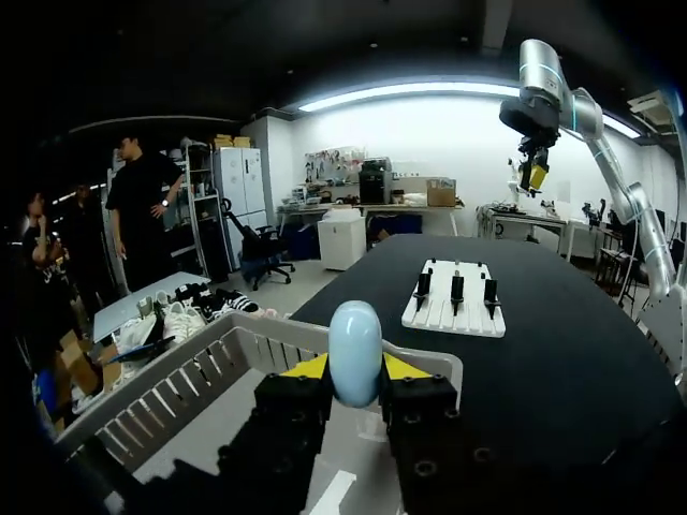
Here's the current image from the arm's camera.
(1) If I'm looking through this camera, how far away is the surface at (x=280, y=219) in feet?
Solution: 11.9 feet, roughly.
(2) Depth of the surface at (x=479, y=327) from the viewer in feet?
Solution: Maybe 0.9 feet.
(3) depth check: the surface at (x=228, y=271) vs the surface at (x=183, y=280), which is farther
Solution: That would be the surface at (x=228, y=271).
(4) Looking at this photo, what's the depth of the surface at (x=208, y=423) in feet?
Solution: Looks like 0.5 feet.
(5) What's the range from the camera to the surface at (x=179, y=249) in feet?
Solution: It's about 7.2 feet away.
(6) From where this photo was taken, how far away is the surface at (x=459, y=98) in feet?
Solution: It's roughly 7.9 feet from the lens.
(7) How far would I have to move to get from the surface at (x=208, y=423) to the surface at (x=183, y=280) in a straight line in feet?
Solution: Approximately 4.7 feet.
